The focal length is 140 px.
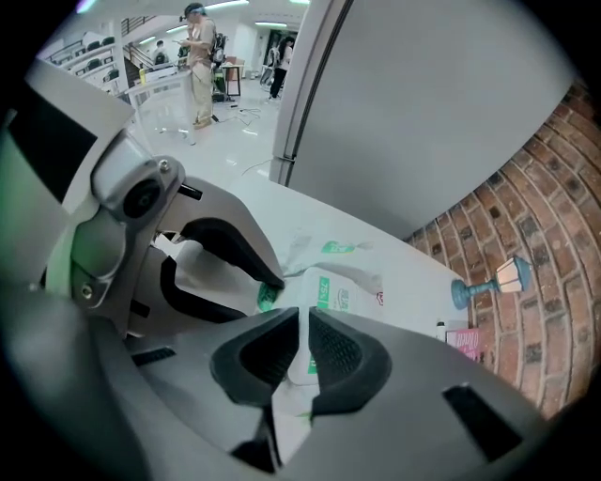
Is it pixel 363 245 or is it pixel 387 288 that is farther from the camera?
pixel 387 288

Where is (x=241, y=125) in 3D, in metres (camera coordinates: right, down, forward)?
(-0.874, -1.603, 1.590)

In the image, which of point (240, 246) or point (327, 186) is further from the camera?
point (327, 186)

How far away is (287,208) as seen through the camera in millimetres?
201

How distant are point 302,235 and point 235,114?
2.786m

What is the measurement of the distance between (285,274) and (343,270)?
2.18 inches

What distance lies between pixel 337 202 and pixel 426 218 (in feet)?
1.015

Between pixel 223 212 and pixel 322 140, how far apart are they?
310mm

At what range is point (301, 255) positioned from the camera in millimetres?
142

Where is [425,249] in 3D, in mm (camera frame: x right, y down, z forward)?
(465, 39, 444)

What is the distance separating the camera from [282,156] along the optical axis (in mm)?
333

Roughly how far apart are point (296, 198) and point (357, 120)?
22.0cm

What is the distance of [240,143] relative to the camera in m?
1.399

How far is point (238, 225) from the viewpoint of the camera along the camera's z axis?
0.306ft

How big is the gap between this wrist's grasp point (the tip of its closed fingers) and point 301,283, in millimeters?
26

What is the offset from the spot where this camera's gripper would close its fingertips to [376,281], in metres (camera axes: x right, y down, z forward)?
(0.085, -0.007, 0.035)

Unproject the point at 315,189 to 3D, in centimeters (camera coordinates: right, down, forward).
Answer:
(3.4, -15.3, 42.1)

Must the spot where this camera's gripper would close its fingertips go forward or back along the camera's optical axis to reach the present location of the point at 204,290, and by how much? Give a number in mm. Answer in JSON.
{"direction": "forward", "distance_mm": 19}

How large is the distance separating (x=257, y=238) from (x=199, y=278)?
91 mm

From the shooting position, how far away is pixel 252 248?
101mm

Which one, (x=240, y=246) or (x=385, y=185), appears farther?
(x=385, y=185)

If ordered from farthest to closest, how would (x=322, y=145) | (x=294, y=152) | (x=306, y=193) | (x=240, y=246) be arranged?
(x=306, y=193), (x=294, y=152), (x=322, y=145), (x=240, y=246)

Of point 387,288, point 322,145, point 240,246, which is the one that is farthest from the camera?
point 322,145

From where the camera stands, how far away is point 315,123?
260mm

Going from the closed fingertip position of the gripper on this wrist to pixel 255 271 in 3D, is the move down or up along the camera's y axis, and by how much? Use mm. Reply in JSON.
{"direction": "up", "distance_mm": 27}

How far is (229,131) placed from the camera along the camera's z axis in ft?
4.811

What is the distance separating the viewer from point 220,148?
127.9 cm
